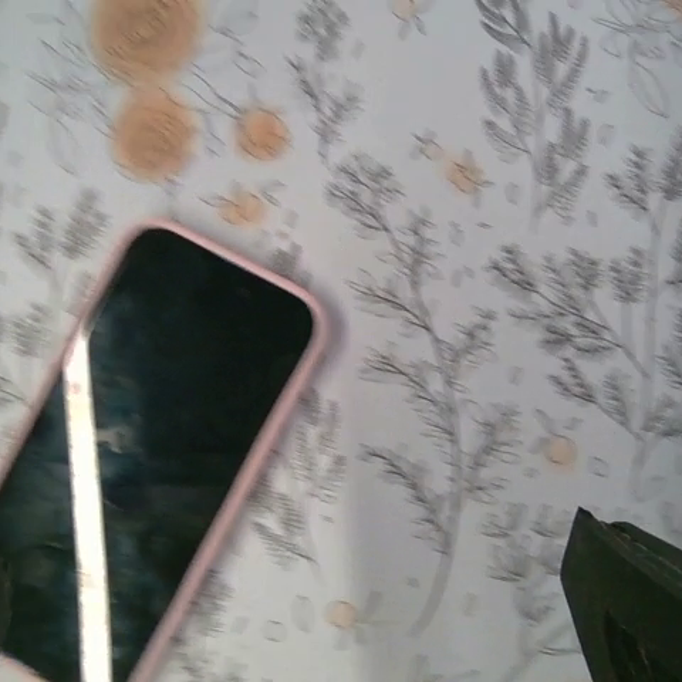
how far till the fingertips are even with the pale pink phone case @ (x=228, y=517)
=> About 86 millimetres, forward only.
Left or right: which way must the jaws travel to line up with the pale pink phone case @ (x=228, y=517)?
=> Pretty sure it's left.
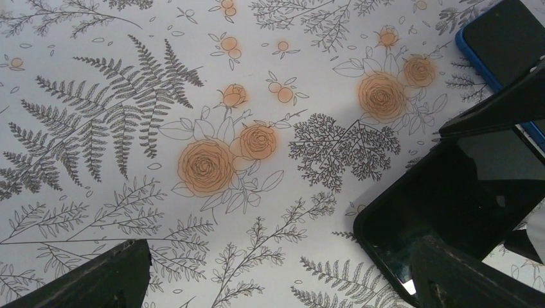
how far till the fingertips are even with the phone @ (x=500, y=41)
=> About 179 millimetres, forward only.
Left or right: which way must the jaws travel to line up with the phone @ (x=500, y=41)?
=> Pretty sure it's right.
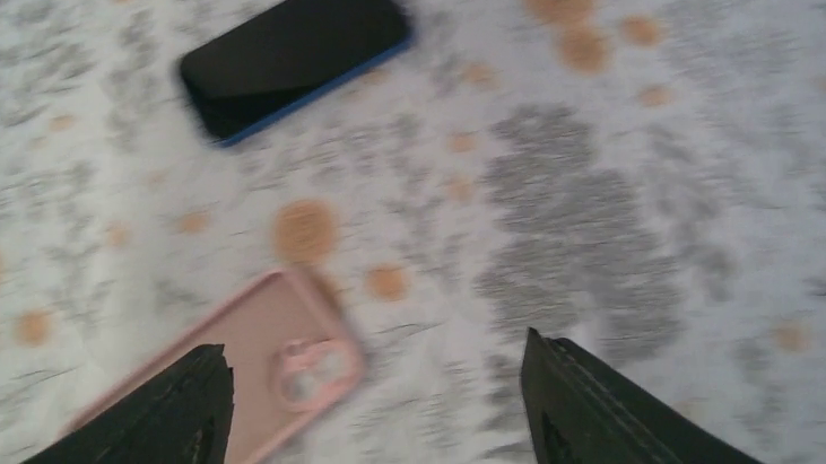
how far till the fingertips are even with the phone @ (x=332, y=32)
=> About 249 millimetres, forward only.
Left or right: which way must the jaws travel to line up with the pink silicone case @ (x=279, y=317)?
=> Pretty sure it's left.
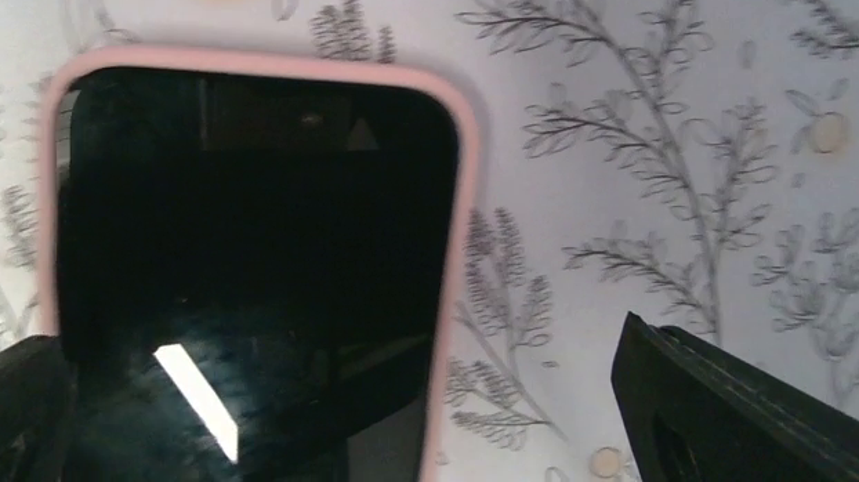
how far till the fingertips are even with the pale pink phone case @ (x=194, y=60)
=> About 34 millimetres, forward only.
Left or right: which way must the jaws travel to line up with the pale pink phone case @ (x=194, y=60)?
=> Pretty sure it's left.
